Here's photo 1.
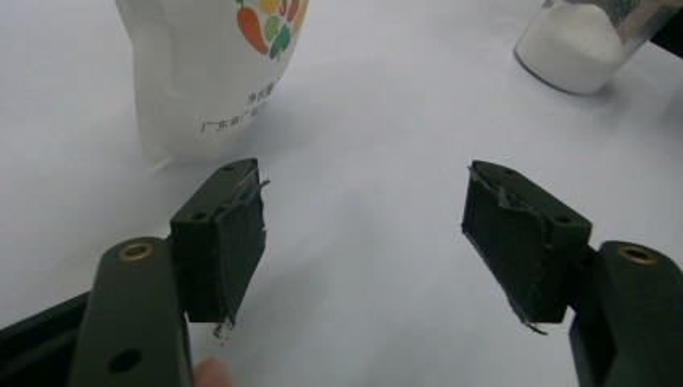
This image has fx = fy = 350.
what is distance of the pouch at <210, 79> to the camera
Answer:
Approximately 12.4 cm
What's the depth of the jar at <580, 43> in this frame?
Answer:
Approximately 26.2 cm
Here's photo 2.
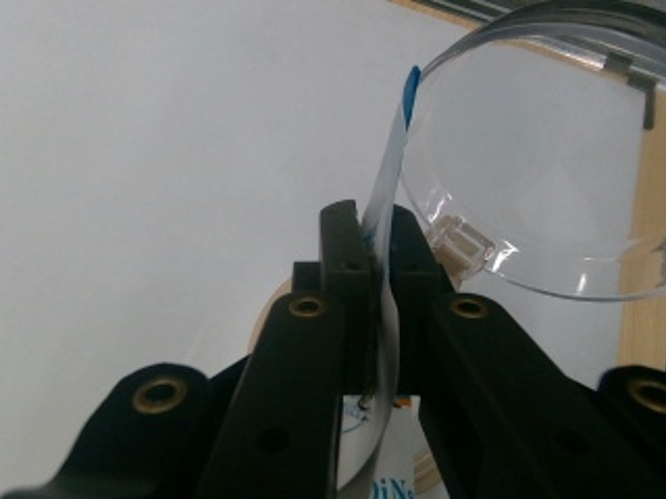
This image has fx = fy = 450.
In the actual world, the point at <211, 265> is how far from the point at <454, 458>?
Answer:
Approximately 19.4 cm
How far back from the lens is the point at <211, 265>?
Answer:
Approximately 24.3 cm
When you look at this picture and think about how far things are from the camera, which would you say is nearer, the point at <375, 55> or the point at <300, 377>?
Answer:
The point at <300, 377>
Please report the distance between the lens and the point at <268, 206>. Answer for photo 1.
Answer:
Approximately 14.8 cm
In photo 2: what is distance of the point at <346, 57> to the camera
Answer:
Approximately 28.7 cm
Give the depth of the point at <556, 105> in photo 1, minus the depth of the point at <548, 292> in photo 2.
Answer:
13.8 cm
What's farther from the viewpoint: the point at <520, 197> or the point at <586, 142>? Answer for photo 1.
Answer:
The point at <586, 142>
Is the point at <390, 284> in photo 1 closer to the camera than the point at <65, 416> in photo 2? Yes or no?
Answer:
Yes
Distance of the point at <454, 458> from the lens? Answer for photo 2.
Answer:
Approximately 6.9 cm
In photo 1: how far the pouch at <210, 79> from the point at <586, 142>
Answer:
Approximately 25.5 cm
